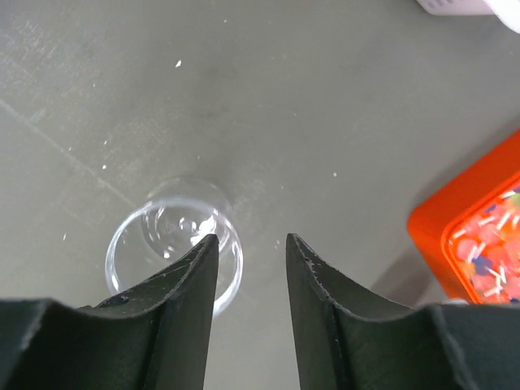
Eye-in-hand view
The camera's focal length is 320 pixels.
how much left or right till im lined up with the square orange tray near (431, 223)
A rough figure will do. right 16 cm
